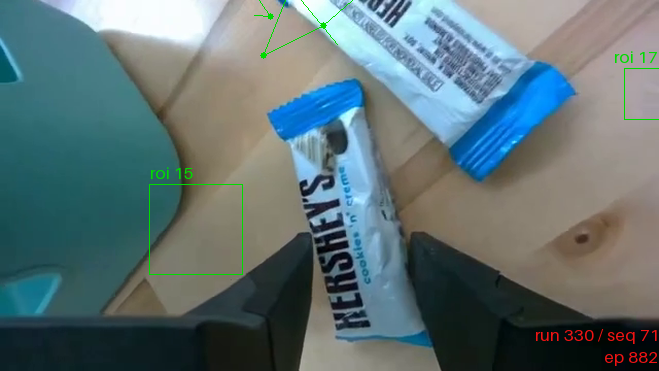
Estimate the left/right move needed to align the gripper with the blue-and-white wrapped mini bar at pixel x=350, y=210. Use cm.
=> left 0.4 centimeters
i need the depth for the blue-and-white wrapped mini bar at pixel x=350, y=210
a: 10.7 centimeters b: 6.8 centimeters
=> a
